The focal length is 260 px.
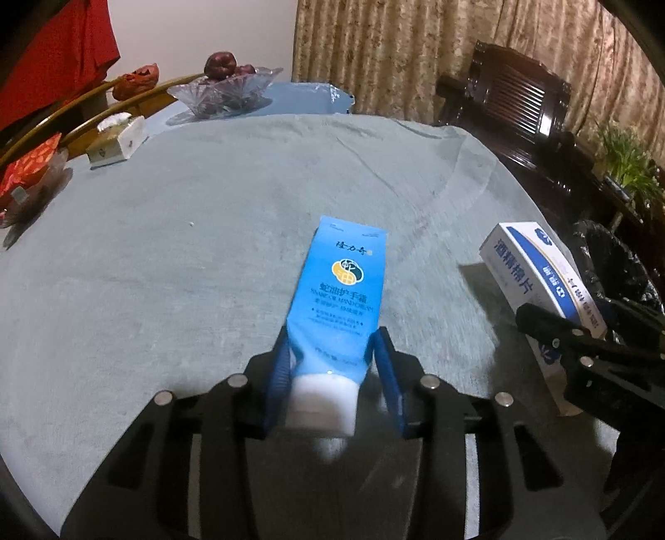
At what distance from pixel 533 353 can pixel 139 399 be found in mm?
254

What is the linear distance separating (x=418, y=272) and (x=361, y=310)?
68 millimetres

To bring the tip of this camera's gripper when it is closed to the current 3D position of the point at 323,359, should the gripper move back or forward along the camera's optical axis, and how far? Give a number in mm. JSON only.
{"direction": "back", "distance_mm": 24}

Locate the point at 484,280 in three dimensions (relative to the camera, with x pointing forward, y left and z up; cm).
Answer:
(17.4, -11.6, -0.6)

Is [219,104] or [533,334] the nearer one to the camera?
[533,334]

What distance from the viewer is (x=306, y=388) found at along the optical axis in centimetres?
9.8

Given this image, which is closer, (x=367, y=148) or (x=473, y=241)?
(x=473, y=241)

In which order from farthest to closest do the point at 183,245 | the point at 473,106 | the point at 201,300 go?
1. the point at 473,106
2. the point at 183,245
3. the point at 201,300

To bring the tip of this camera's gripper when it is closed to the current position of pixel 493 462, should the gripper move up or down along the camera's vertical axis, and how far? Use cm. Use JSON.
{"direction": "down", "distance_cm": 1.7}

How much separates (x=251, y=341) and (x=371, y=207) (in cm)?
15.1

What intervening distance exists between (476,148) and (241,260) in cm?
34.4

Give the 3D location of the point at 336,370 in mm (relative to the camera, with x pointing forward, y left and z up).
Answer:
(104, -1, -42)

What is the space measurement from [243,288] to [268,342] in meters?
0.042

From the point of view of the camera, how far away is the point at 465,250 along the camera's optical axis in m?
0.193

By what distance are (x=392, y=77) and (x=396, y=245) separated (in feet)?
6.892

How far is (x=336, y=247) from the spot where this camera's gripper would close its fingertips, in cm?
5.5

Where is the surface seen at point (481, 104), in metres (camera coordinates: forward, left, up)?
(1.172, -0.934, 1.075)

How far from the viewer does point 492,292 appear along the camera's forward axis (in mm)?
166

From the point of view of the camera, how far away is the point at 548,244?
5.41 inches

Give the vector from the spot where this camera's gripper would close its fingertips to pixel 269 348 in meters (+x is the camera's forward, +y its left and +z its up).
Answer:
(0.002, 0.035, -0.006)

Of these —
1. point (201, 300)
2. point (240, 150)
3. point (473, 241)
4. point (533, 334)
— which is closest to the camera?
point (533, 334)

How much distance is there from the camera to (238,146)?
299mm

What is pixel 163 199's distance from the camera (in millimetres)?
221

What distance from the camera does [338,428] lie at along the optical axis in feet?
0.294

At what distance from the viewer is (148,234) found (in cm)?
18.7

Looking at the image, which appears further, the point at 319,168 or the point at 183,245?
the point at 319,168

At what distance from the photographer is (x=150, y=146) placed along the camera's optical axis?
1.077 ft
